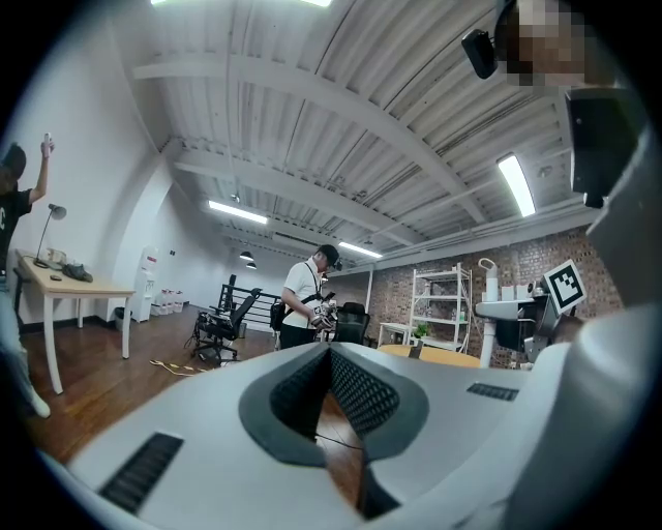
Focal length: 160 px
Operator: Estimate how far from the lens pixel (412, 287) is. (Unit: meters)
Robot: About 5.72 m
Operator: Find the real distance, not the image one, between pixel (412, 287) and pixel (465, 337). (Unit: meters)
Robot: About 2.71 m
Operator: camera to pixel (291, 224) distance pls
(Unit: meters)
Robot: About 6.43 m
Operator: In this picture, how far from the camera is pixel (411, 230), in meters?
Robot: About 5.21 m
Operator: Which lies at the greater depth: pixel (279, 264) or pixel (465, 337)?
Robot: Pixel (279, 264)
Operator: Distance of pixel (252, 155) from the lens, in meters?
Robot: About 3.03 m
